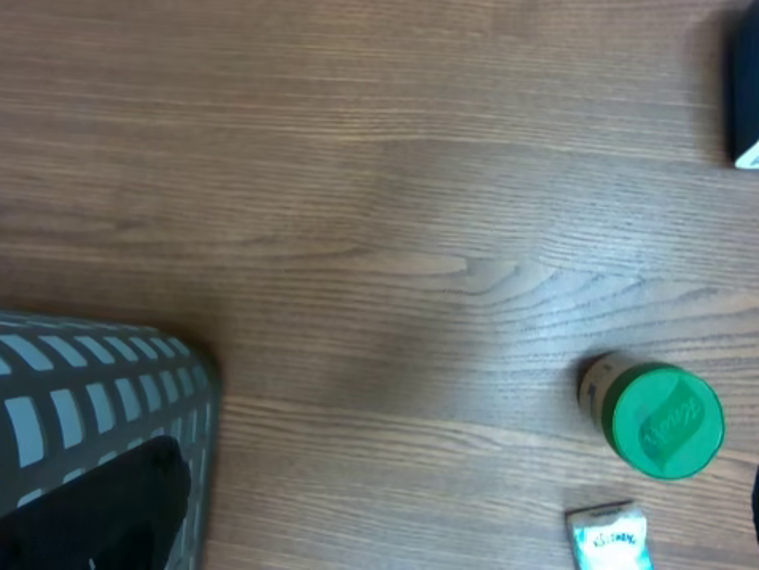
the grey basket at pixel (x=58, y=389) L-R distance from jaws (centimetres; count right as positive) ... -15
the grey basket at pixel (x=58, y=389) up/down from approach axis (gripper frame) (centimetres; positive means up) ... -5
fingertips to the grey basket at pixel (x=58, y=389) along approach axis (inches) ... 4
